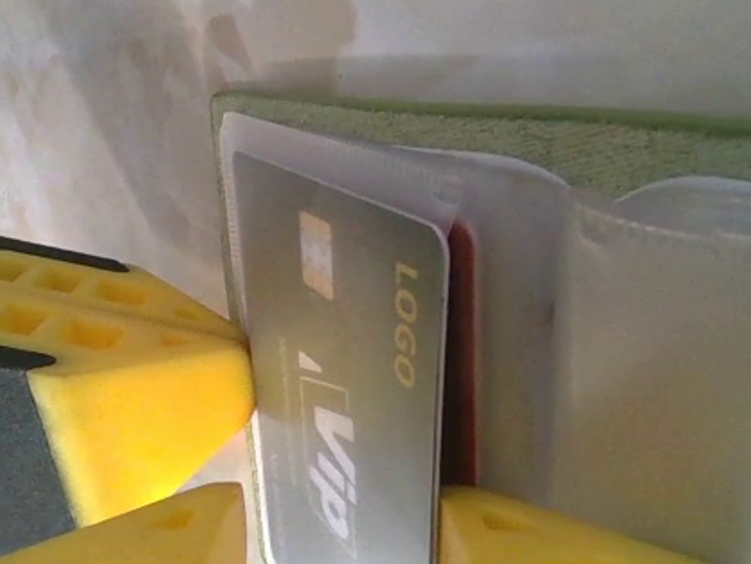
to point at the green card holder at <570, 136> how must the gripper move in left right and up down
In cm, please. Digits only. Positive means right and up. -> [2.5, 5.0]
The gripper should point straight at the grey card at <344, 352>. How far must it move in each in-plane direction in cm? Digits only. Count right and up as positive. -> [0.1, 1.4]
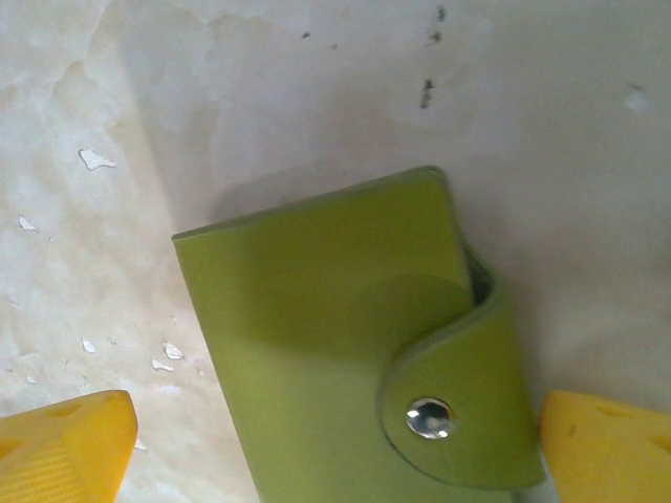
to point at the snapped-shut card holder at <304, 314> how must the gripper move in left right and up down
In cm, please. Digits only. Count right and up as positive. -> [-0.8, 1.8]
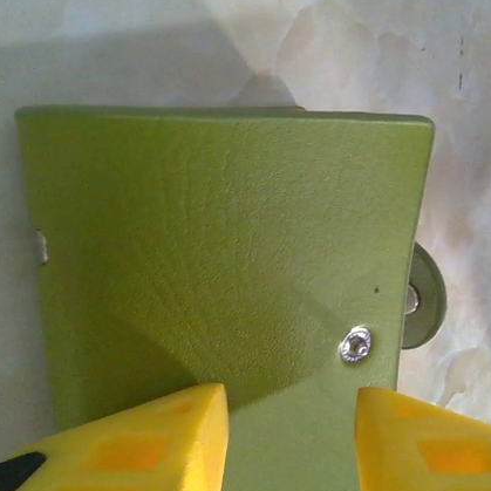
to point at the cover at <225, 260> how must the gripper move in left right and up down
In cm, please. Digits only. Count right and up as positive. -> [-1.2, 3.1]
